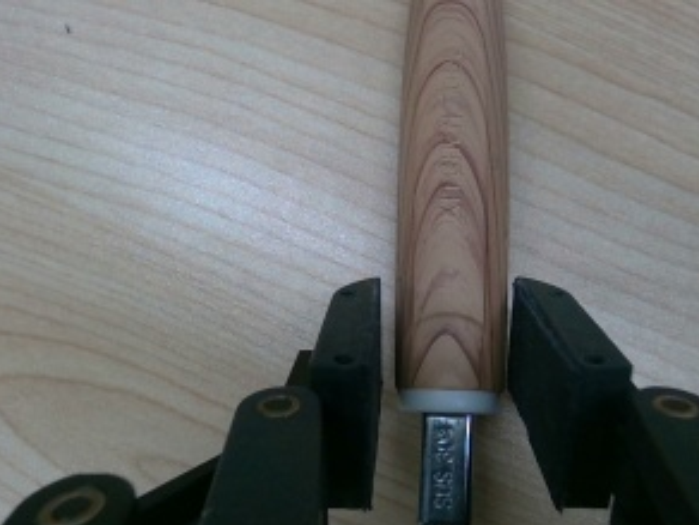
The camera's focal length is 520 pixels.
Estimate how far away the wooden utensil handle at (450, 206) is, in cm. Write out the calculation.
Actual size ≈ 1.9 cm
Opposite edges: (399, 206), (507, 207)
Size in the image = √((507 − 399)² + (207 − 206)²) = 108 px
Depth = focal length × actual size ÷ size in the image = 520 × 1.9 ÷ 108 = 9.1 cm
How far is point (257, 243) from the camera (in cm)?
12.0
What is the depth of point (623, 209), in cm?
12.2
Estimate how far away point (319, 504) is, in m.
0.053
